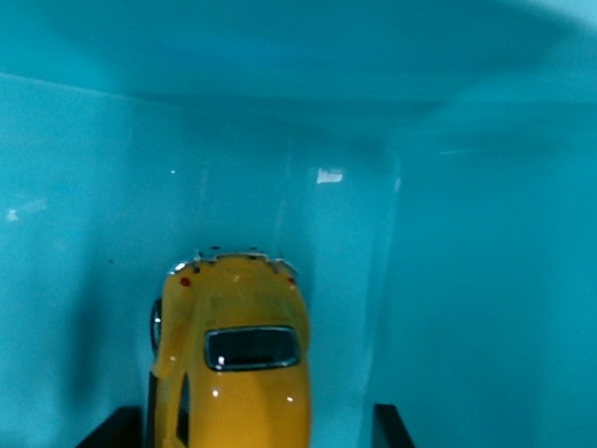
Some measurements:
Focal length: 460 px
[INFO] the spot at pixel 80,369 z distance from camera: 13.2 cm
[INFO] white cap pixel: No white cap in view
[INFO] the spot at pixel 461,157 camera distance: 14.7 cm
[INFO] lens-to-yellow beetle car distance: 10.5 cm
